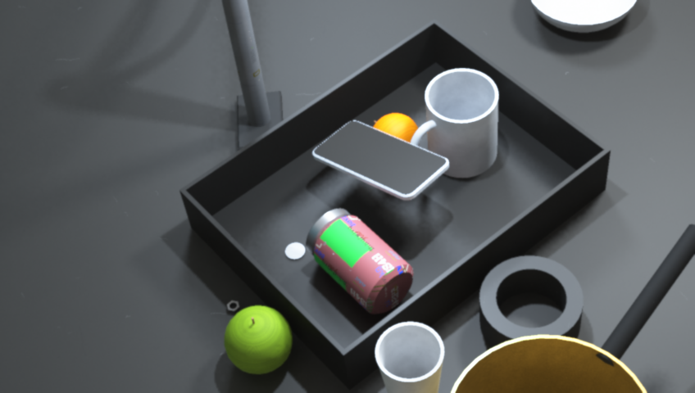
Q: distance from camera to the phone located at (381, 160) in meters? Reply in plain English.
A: The distance from the camera to the phone located at (381, 160) is 1.43 m.
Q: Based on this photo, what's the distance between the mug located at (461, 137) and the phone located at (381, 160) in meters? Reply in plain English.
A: Measured in 3D, the distance from the mug located at (461, 137) to the phone located at (381, 160) is 0.10 m.
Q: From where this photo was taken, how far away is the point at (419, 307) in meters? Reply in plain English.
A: The point at (419, 307) sits 1.33 m from the camera.
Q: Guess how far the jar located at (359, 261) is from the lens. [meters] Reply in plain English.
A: The jar located at (359, 261) sits 1.36 m from the camera.
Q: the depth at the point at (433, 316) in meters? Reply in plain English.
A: The picture puts the point at (433, 316) at a depth of 1.37 m.
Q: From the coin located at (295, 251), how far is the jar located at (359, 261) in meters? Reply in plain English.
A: Straight-line distance, the coin located at (295, 251) to the jar located at (359, 261): 0.12 m.
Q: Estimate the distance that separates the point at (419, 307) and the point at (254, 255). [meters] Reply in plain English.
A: From the point at (419, 307) to the point at (254, 255) it is 0.23 m.
